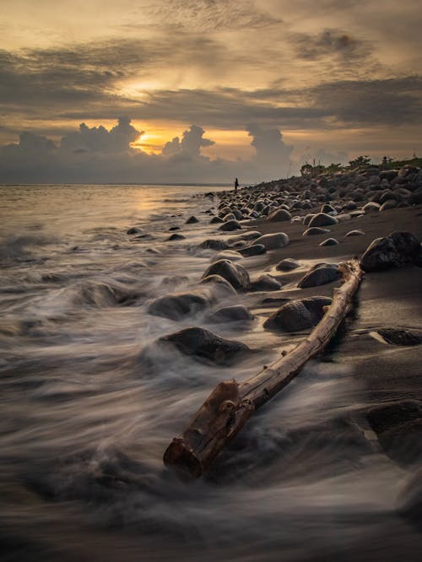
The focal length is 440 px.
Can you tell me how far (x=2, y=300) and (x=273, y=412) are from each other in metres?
5.07

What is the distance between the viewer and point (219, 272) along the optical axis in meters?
5.93

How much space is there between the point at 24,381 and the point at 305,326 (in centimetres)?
233

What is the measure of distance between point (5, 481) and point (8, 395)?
1.22 metres

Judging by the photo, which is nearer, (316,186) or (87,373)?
(87,373)

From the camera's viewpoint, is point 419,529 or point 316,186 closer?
point 419,529

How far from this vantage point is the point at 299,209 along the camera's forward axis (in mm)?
16516

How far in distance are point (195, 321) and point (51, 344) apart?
146 centimetres

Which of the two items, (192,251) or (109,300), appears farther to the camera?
(192,251)

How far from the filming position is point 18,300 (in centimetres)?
620

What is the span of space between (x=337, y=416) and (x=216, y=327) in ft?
6.99

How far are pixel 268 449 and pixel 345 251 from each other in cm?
536

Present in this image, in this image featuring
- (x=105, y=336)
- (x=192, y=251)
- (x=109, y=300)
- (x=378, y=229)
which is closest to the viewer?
(x=105, y=336)

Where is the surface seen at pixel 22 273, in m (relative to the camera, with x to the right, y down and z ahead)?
(-3.59, -0.14, 8.34)

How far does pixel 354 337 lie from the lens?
11.0 feet

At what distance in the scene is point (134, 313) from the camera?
5.37 metres

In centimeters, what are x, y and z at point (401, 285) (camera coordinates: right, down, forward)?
(196, 5, 451)

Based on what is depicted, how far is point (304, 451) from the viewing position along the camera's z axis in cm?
214

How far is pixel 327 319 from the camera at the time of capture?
339 cm

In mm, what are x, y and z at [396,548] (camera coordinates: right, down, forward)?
(586, 847, 1388)

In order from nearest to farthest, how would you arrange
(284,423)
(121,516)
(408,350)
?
(121,516) → (284,423) → (408,350)

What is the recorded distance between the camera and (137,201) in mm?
38688

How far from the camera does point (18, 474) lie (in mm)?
2176
